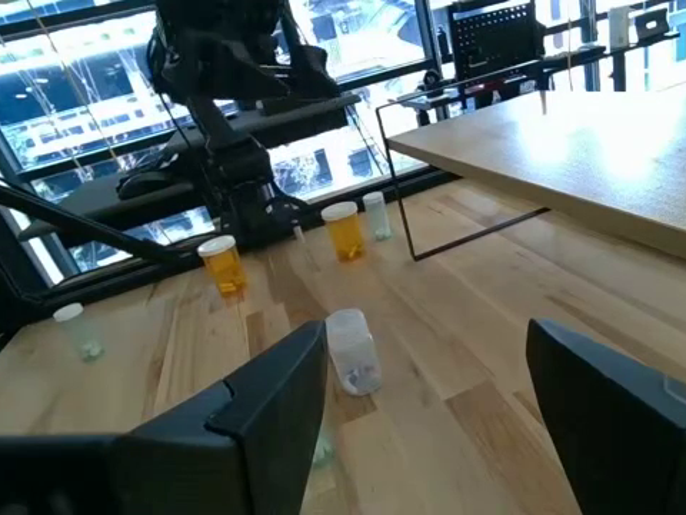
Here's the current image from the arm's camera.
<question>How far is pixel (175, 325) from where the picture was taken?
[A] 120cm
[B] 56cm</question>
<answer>[B] 56cm</answer>
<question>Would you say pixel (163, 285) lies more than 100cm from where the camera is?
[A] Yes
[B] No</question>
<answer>[B] No</answer>
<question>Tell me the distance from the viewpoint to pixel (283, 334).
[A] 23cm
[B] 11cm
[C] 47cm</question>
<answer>[C] 47cm</answer>
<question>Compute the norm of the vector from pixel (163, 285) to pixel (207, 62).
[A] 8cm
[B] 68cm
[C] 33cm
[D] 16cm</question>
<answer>[C] 33cm</answer>
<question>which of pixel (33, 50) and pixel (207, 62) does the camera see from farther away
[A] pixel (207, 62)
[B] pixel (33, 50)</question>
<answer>[B] pixel (33, 50)</answer>
